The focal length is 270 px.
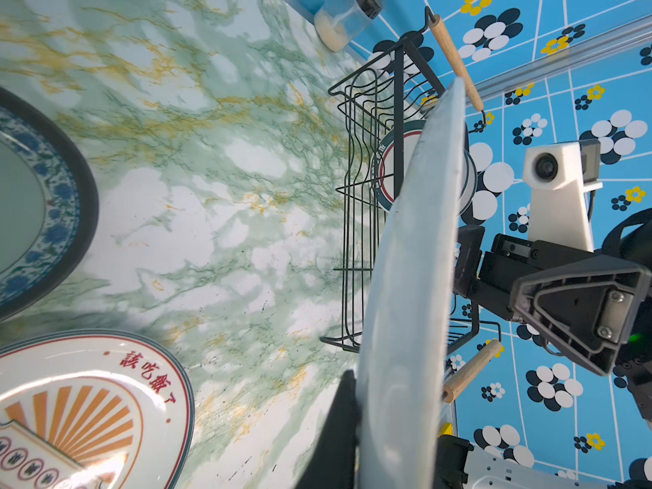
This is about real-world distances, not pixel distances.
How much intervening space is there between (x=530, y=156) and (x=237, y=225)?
309 mm

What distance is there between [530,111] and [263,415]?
0.839 meters

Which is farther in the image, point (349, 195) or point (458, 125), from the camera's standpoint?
point (349, 195)

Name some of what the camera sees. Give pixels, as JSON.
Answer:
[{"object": "glass jar", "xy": [336, 25]}]

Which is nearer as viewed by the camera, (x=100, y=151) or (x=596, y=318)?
(x=596, y=318)

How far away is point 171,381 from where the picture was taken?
28.2 cm

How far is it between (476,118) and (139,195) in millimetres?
812

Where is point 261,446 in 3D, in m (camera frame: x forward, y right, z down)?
(0.356, -0.074, 0.227)

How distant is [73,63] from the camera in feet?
0.827

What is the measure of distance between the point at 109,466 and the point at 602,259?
38.8cm

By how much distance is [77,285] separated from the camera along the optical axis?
0.251 metres

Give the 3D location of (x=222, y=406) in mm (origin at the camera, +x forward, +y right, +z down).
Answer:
(326, -109, 164)

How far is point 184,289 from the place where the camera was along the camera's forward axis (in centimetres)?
30.5

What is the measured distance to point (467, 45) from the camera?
580 mm

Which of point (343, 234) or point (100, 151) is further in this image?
point (343, 234)

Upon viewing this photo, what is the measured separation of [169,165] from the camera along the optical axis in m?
0.300

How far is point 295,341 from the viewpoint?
40.1 cm

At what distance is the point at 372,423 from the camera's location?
6.6 cm
